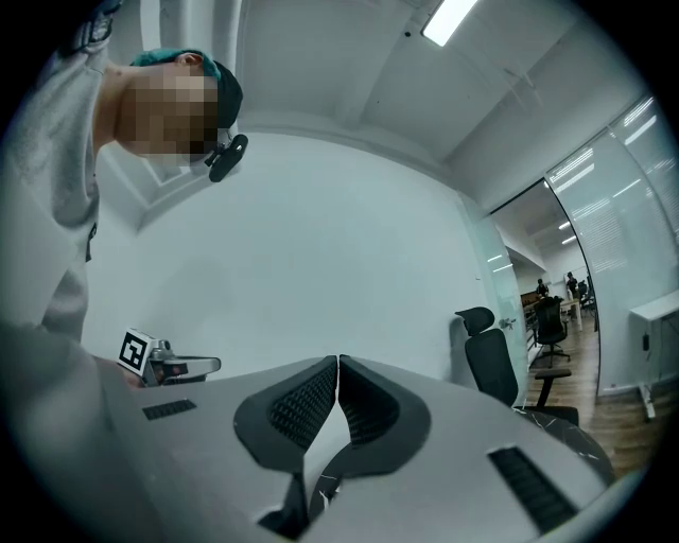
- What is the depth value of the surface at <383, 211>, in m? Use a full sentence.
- The depth of the surface at <383, 211> is 0.986 m.
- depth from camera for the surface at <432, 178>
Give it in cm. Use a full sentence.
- The z-distance from the camera to the surface at <432, 178> is 143.9 cm.
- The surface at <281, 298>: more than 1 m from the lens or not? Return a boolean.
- false
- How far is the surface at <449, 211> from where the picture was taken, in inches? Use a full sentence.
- The surface at <449, 211> has a depth from the camera of 51.6 in.
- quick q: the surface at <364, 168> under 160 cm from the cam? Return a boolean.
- true
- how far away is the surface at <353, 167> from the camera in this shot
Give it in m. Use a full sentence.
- The camera sees the surface at <353, 167> at a depth of 1.056 m.
